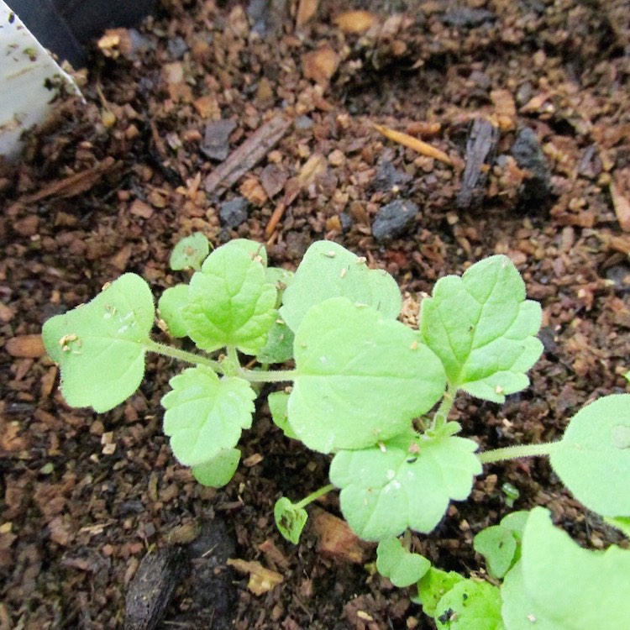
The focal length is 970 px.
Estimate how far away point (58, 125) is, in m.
0.108
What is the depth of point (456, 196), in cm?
10.8
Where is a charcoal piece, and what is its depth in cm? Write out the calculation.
Location: (477, 163)
Edge pixels: (466, 208), (486, 120)
Apparent size = √((486 - 466)² + (208 - 120)²) = 90 px
True size ≈ 1.0 cm
Depth = focal length × true size / apparent size = 970 × 1.0 / 90 = 10.8 cm
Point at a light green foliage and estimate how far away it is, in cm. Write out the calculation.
Location: (358, 376)
Edge pixels: (289, 403), (430, 351)
Apparent size = √((430 - 289)² + (403 - 351)²) = 150 px
True size ≈ 1.3 cm
Depth = focal length × true size / apparent size = 970 × 1.3 / 150 = 8.4 cm
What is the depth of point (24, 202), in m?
0.106
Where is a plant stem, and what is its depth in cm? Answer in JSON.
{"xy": [517, 452], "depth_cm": 9.2}
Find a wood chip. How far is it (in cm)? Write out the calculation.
Location: (73, 182)
Edge pixels: (22, 202), (116, 165)
Apparent size = √((116 - 22)² + (202 - 165)²) = 101 px
True size ≈ 1.1 cm
Depth = focal length × true size / apparent size = 970 × 1.1 / 101 = 10.6 cm
